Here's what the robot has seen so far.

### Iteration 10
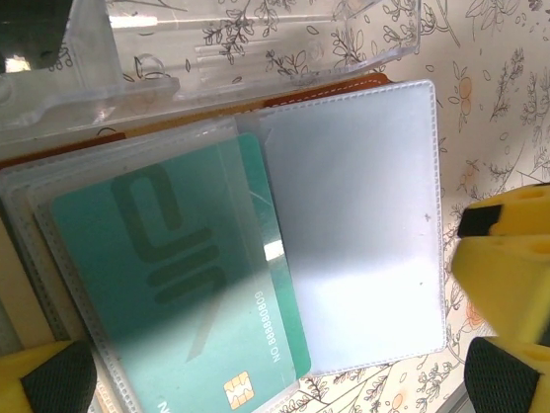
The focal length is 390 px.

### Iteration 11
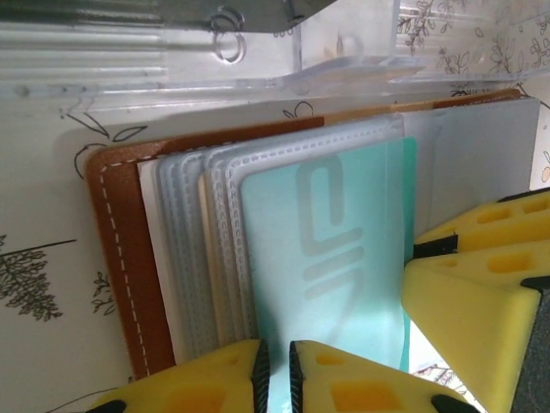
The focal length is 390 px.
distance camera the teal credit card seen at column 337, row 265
10.0 cm

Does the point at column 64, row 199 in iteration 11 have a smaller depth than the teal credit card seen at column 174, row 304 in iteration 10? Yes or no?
yes

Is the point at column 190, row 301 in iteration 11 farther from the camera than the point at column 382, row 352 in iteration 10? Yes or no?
no

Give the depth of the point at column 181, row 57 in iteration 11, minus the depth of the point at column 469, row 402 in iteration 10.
-18.9 cm

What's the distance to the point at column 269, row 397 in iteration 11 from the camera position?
9.6 cm

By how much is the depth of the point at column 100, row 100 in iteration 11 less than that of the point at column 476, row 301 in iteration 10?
5.7 cm

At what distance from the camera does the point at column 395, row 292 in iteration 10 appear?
13.3 cm

